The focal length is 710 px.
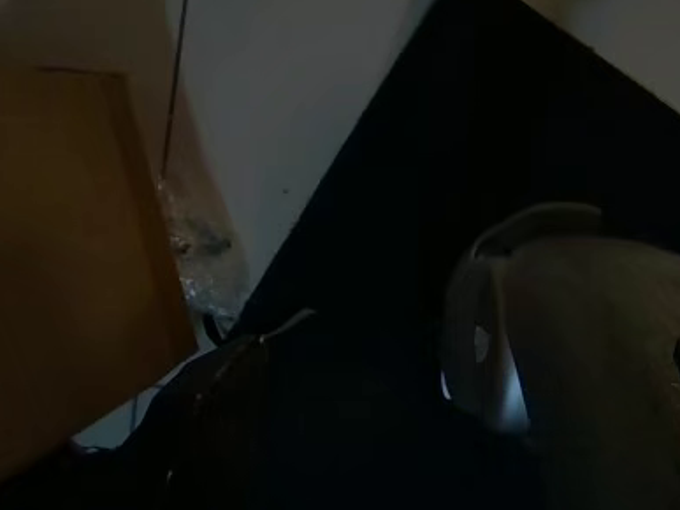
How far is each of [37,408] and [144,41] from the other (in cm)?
31.3

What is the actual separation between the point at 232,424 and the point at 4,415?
0.40 metres

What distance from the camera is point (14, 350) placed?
45.0 centimetres

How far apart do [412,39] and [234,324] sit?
11.53 inches

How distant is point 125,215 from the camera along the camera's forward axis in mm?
535

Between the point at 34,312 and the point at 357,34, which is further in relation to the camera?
the point at 357,34

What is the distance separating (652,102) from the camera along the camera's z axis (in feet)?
2.03

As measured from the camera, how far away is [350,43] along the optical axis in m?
0.62

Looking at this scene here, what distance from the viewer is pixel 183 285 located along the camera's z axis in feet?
2.02

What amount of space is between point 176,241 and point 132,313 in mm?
107

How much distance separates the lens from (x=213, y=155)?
2.058ft

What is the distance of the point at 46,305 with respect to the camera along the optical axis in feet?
1.55

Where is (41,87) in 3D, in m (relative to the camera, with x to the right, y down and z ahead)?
(-0.187, -0.106, 0.479)

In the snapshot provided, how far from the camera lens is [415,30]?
2.011 ft

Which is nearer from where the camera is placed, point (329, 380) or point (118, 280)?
point (118, 280)

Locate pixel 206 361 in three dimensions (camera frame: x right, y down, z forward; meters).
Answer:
(-0.017, 0.014, 0.097)

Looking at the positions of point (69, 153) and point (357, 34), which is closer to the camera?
point (69, 153)

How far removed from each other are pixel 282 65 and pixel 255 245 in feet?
0.51

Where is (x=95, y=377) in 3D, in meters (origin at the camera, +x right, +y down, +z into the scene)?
(-0.164, 0.083, 0.505)

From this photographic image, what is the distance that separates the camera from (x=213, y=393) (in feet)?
0.29

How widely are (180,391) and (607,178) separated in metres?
0.60
